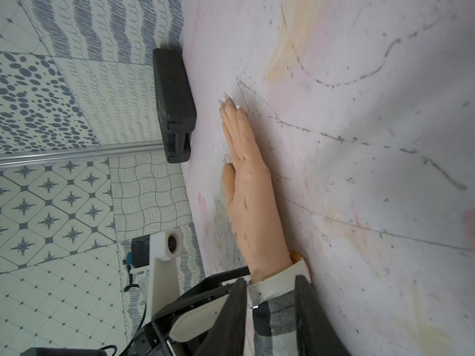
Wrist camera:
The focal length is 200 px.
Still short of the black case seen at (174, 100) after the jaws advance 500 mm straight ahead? no
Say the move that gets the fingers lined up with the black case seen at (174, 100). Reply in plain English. In the wrist camera view, aligning the jaws with the black case seen at (174, 100) takes a move of 209 mm left and 27 mm up.
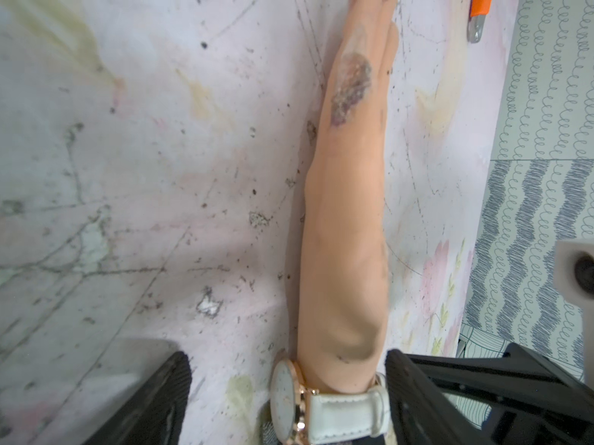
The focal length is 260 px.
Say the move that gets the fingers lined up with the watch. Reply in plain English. In the wrist camera view, aligning the jaws with the watch takes a move of 10 mm right and 20 mm down.
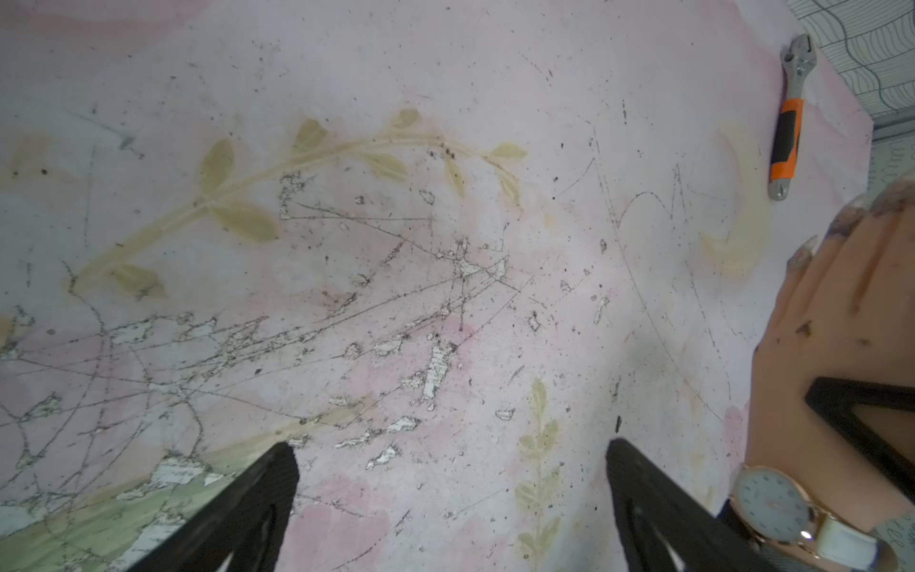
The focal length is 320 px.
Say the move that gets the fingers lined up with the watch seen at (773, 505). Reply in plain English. In the wrist camera view, aligning the jaws with the watch seen at (773, 505) takes a move of 162 mm right and 80 mm down.
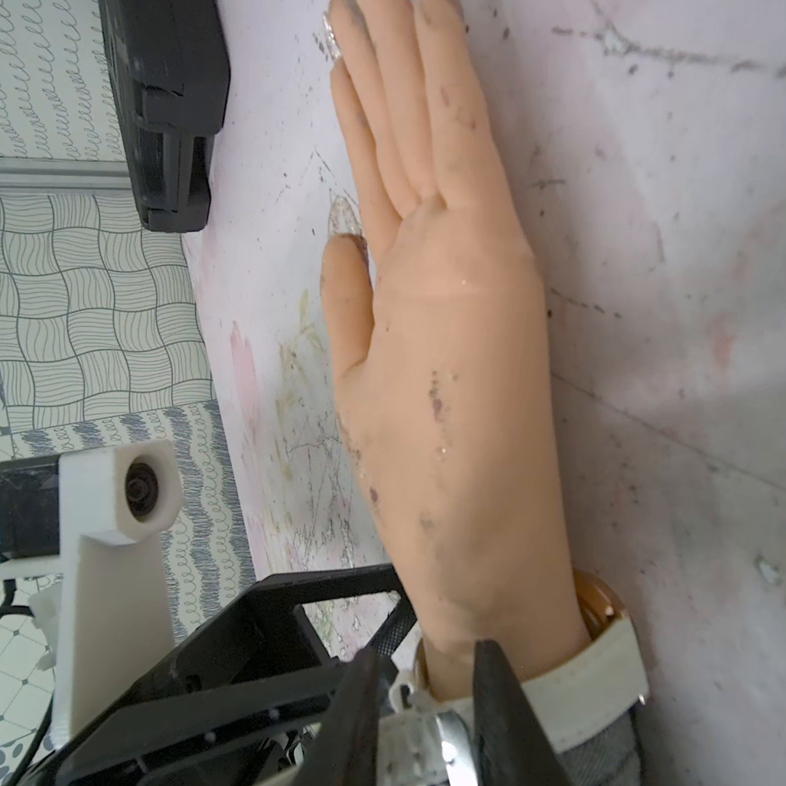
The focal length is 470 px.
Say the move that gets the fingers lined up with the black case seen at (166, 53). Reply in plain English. In the wrist camera view, aligning the jaws with the black case takes a move of 172 mm left and 146 mm up.
